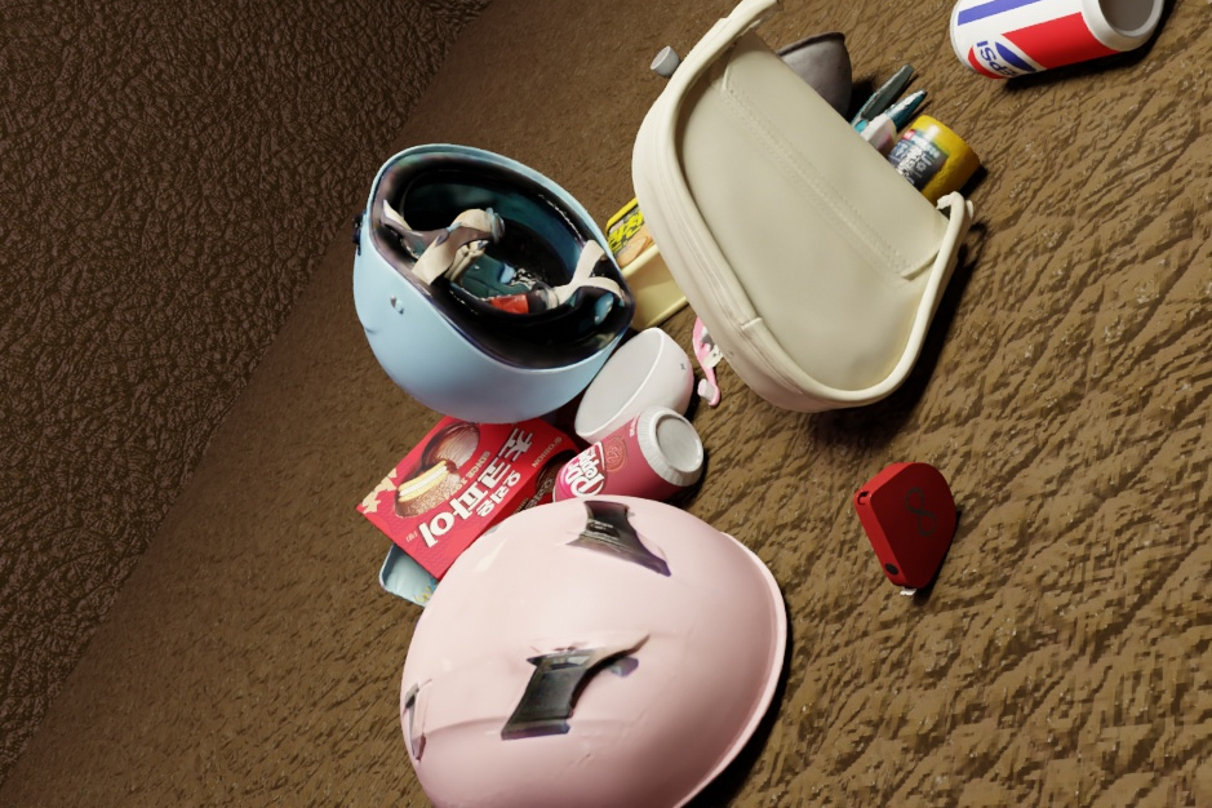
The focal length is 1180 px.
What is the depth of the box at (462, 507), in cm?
105.0
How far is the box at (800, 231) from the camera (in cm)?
86.8
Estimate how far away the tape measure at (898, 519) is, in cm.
61.1
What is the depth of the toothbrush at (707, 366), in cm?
95.0
